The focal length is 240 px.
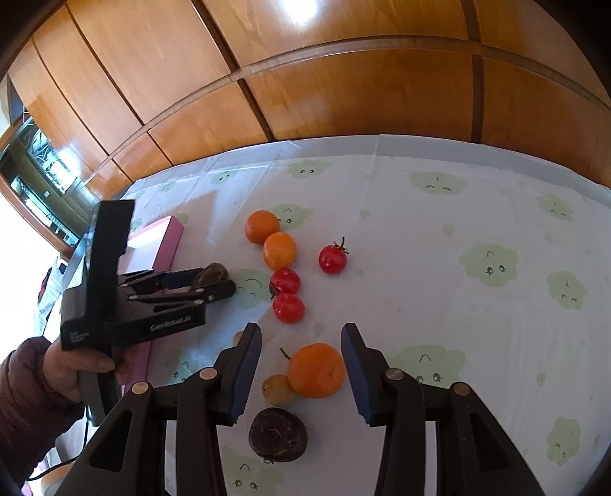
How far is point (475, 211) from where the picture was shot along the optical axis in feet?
0.656

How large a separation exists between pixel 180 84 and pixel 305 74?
0.280 metres

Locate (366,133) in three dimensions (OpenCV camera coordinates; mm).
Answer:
(114, -229, 346)

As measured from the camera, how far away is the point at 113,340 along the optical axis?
0.119 m

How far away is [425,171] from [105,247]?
1.103ft

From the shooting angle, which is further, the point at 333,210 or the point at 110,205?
the point at 333,210

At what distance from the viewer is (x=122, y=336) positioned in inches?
4.82

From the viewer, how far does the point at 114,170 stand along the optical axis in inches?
28.87

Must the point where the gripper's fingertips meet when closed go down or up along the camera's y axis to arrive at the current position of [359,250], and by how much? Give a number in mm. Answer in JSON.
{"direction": "up", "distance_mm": 53}

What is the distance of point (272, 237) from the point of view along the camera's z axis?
0.765ft

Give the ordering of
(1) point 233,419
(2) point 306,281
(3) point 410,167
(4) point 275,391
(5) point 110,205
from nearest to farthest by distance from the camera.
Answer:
(1) point 233,419 → (5) point 110,205 → (4) point 275,391 → (2) point 306,281 → (3) point 410,167

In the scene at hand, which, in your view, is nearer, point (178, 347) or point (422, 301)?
point (422, 301)

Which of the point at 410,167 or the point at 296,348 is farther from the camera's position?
the point at 410,167

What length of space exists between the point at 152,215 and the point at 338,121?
0.419 m

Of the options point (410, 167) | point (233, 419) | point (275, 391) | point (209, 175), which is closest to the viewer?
point (233, 419)

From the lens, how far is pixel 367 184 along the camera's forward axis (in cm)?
26.9

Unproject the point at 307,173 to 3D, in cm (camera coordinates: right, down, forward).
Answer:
(1.0, -13.3, 31.6)

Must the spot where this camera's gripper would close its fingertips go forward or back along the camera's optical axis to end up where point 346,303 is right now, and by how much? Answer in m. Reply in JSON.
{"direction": "forward", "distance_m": 0.073}

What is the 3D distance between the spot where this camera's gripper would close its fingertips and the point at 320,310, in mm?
79

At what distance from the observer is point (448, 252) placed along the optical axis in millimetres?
192

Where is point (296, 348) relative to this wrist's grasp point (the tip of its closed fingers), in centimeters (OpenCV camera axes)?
(-0.5, 3.4, 6.5)

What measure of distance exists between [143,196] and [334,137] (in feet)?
1.760

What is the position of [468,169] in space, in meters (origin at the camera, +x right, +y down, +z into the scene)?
(0.219, -0.127, 0.229)

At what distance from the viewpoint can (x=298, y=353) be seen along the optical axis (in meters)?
0.162

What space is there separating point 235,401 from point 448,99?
16.15 inches

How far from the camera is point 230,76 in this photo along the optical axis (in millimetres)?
314

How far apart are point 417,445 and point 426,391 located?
0.101 ft
